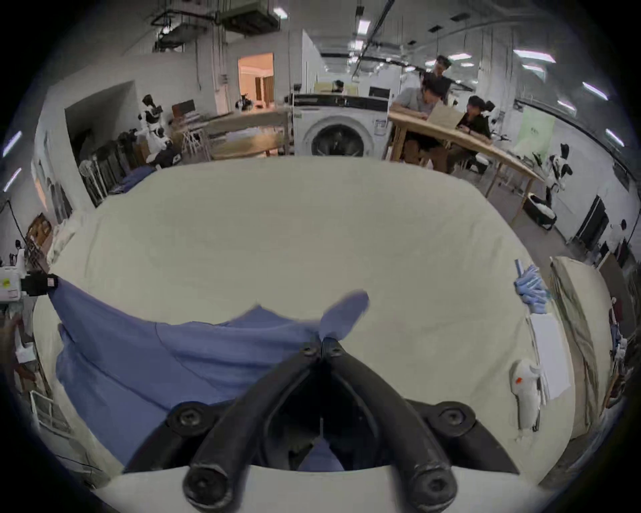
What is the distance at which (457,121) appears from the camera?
1.033m

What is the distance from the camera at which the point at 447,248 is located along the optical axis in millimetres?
361

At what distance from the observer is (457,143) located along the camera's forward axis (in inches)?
36.33

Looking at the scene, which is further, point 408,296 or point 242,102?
point 242,102

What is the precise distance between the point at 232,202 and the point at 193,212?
115 millimetres

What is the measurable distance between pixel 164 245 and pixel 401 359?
0.515 m

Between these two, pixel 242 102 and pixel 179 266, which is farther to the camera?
pixel 242 102

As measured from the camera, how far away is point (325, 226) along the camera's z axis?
1.290ft

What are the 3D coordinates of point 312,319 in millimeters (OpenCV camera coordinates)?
(-10, 87, 253)

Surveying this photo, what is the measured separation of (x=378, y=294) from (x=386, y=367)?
0.372ft

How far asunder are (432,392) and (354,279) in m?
0.208

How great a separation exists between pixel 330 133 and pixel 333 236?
1007mm

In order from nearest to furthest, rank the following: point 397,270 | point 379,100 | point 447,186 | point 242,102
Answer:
point 397,270
point 447,186
point 379,100
point 242,102

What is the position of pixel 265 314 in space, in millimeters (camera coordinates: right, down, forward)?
(-77, 83, 254)

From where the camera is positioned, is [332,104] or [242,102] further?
[242,102]

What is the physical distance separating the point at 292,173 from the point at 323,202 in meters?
0.224

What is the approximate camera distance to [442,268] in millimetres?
321

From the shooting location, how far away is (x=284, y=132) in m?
1.264

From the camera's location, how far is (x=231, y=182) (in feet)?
1.836

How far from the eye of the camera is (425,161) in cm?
150.8

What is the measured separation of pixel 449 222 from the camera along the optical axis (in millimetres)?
431

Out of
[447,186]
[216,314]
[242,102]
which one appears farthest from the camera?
[242,102]

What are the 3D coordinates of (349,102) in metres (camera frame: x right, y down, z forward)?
(0.168, -0.904, 0.871)
